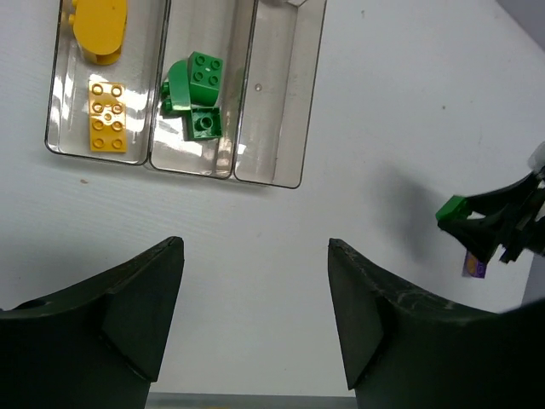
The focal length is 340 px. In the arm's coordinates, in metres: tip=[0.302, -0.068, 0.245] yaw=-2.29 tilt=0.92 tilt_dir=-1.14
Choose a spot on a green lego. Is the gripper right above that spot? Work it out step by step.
Green lego: at (205, 67)
Where the gripper would land: (158, 209)
Offset right in the image: about 0.044 m
Offset up in the image: about 0.147 m
Image right, in the arm's axes = (cos(yaw), sin(yaw)) = (cos(-2.29), sin(-2.29)) = (-0.659, -0.752)
Image up, in the arm's axes = (-sin(yaw), cos(yaw)) = (0.752, -0.659)
Move = offset right * image right + offset up * image up = 0.044 * (-0.659, -0.752) + 0.147 * (0.752, -0.659) = (0.082, -0.130) m
New position = tip + move = (0.302, -0.068) + (0.082, -0.130) = (0.384, -0.198) m
Distance to move = sqrt(0.082^2 + (-0.130)^2) = 0.154 m
Lined up (within 0.02 m)? 0.154 >= 0.02, so no
